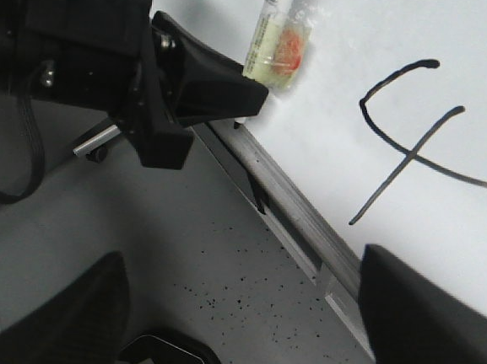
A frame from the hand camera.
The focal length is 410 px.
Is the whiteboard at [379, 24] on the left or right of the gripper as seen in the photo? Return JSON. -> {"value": "right"}
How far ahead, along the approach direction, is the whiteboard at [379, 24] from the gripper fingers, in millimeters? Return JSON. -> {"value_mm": 151}
